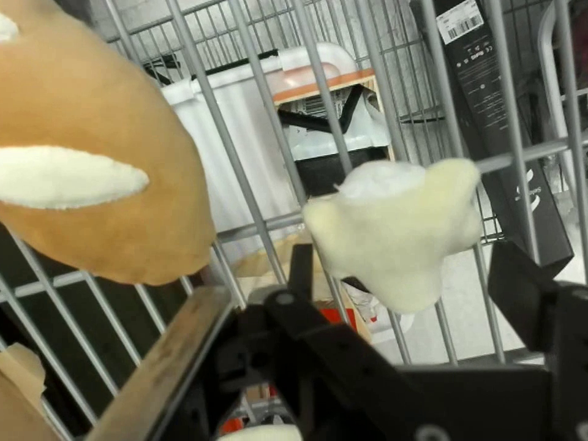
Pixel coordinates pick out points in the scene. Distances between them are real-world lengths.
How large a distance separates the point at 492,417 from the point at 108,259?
0.12 meters

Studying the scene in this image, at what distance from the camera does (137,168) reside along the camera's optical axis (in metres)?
0.14

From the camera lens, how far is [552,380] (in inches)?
3.33

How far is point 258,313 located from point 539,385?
0.07 meters

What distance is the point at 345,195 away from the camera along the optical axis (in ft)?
0.45

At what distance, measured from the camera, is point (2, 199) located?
0.429 ft

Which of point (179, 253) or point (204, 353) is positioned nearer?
point (204, 353)

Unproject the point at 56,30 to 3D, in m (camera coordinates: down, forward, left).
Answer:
(-0.051, 0.125, 0.063)

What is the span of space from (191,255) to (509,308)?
0.11 meters

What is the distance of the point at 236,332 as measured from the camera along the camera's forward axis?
0.12 meters

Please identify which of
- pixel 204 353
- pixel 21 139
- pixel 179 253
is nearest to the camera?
pixel 204 353

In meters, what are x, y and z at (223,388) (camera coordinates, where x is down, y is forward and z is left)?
(0.043, 0.116, 0.018)

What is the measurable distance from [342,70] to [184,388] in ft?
1.58

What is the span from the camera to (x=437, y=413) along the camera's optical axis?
7.2 centimetres

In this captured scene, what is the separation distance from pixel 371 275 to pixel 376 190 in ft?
0.10

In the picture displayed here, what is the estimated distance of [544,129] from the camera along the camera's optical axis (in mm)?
589

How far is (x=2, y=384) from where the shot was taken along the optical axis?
229 millimetres

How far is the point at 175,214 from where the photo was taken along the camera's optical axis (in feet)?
0.49

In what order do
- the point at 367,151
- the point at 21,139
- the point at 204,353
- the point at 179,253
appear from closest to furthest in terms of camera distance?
1. the point at 204,353
2. the point at 21,139
3. the point at 179,253
4. the point at 367,151

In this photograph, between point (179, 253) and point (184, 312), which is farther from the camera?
point (179, 253)

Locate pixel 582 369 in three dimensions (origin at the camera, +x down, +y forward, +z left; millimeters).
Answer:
(29, 83, -56)

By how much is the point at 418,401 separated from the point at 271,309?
0.164ft
